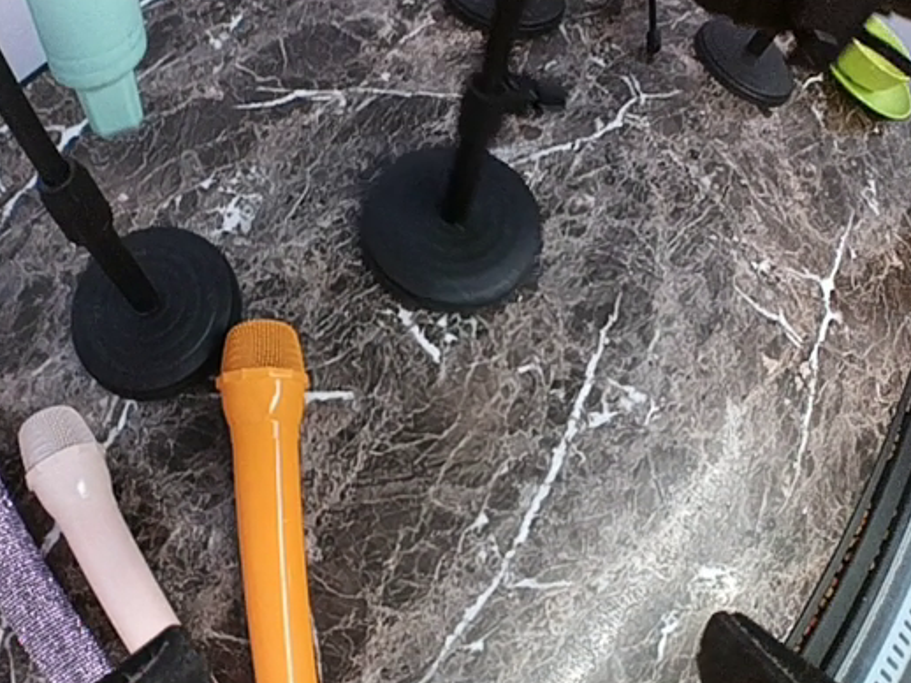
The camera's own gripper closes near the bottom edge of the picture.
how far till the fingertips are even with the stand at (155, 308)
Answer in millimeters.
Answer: 239
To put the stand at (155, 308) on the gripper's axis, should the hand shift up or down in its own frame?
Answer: down
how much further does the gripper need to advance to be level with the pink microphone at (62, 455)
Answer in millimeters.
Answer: 153
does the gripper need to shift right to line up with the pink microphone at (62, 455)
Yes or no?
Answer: no
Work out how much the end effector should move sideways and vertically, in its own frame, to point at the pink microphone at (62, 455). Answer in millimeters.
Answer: 199 to the left / 72 down
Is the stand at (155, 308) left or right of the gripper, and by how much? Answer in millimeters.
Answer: 171 to the left
